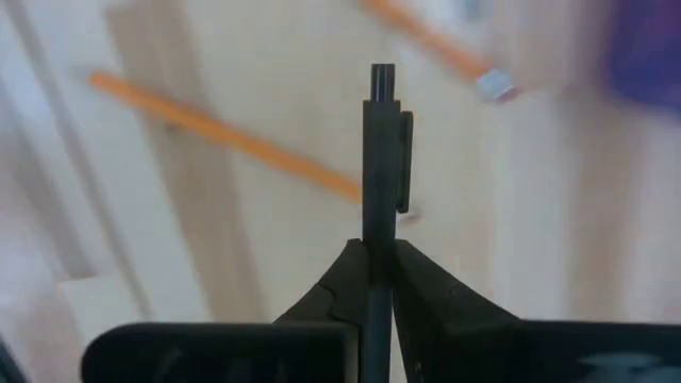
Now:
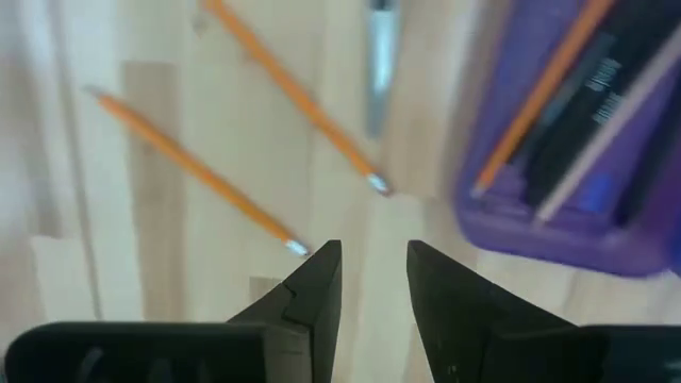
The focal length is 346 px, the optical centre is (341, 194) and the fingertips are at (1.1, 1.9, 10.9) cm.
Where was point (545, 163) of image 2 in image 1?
out of view
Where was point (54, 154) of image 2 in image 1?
[57, 174]
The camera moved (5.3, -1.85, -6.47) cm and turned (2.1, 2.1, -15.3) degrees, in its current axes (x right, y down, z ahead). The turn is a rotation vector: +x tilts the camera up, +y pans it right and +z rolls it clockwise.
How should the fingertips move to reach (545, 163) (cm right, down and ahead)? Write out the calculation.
Match in image 1: out of view, so can't triangulate
Depth ~ 22.0 cm
Right of the camera = (x - centre x) * depth / focal length = (545 - 341) * 22.0 / 346 = 13.0 cm
Down from the camera = (y - centre y) * depth / focal length = (163 - 194) * 22.0 / 346 = -2.0 cm
Offset = (right, down, depth) - fingertips = (13.0, -2.0, 22.0) - (1.1, 1.9, 10.9) = (11.9, -3.9, 11.1) cm
Between the fingers? no
